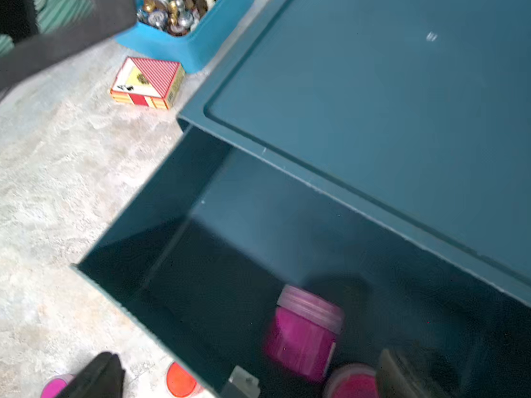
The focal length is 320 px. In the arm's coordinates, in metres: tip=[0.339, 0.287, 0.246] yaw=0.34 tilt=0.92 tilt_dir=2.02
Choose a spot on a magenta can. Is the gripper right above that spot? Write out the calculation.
Magenta can: pixel (308, 320)
Where the gripper would land: (255, 366)
Gap right in the image: about 0.022 m
Gap up in the image: about 0.019 m
Image right, in the arm's axes = (cos(yaw), sin(yaw)) = (cos(0.34), sin(0.34)) = (0.943, 0.333)
Image up, in the arm's axes = (-sin(yaw), cos(yaw)) = (-0.333, 0.943)
Move = gap right * image right + gap up * image up = 0.022 * (0.943, 0.333) + 0.019 * (-0.333, 0.943) = (0.014, 0.025) m
Target = tip + move = (0.339, 0.287) + (0.014, 0.025) = (0.353, 0.312) m
Distance to move = sqrt(0.014^2 + 0.025^2) = 0.029 m
Lined up (within 0.02 m)? 0.029 >= 0.02, so no
